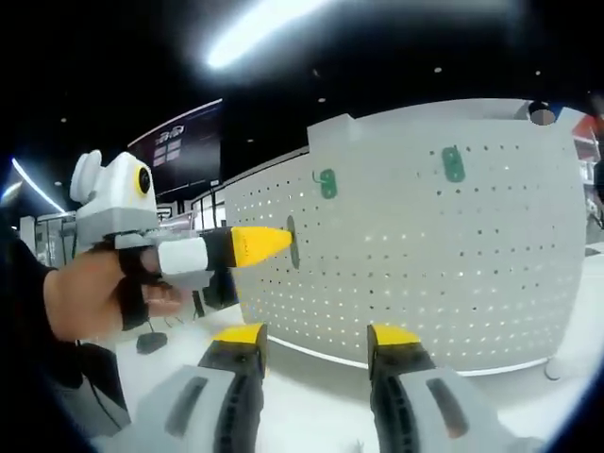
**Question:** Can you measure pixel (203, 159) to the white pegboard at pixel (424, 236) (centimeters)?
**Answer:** 68.5 cm

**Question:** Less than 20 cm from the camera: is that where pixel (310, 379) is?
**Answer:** no

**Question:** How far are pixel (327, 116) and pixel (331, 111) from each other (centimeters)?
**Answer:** 13.8 cm

